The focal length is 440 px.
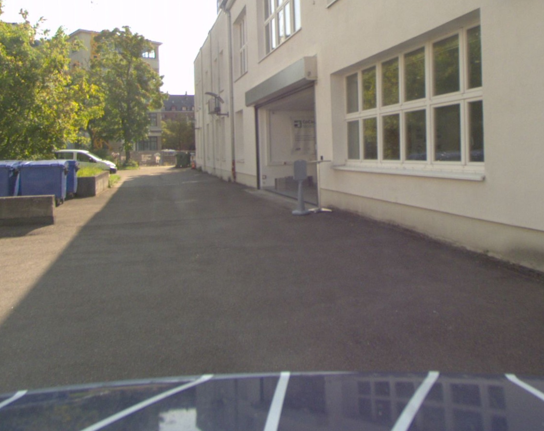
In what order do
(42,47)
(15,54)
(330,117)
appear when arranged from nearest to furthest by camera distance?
(330,117)
(15,54)
(42,47)

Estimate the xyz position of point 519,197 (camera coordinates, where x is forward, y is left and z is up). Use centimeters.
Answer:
(489, -282, 21)

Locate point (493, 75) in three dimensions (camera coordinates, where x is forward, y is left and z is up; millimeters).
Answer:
(4958, -2650, 1667)

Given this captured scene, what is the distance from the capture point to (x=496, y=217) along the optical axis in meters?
5.26

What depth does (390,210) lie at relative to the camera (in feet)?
25.4

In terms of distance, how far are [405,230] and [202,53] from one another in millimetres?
25862

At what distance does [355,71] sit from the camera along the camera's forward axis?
841 centimetres

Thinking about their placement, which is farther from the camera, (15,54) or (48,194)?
(15,54)

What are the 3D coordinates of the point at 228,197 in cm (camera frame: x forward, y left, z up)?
(1552, 147, 67)

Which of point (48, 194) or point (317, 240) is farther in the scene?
point (48, 194)

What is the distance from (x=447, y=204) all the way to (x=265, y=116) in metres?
11.4

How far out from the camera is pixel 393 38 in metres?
6.90

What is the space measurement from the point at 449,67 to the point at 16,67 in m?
15.8

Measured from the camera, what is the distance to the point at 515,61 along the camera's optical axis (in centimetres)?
462

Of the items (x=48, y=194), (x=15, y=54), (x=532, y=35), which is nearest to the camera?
(x=532, y=35)

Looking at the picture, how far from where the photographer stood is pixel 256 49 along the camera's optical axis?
15.6 meters

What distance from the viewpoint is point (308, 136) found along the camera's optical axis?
17.2m

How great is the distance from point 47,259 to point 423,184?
5.93m

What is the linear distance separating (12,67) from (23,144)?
301 centimetres

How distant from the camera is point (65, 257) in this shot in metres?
7.26

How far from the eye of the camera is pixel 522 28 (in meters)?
4.48

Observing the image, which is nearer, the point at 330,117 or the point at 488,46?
the point at 488,46

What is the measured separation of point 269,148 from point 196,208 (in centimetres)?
483
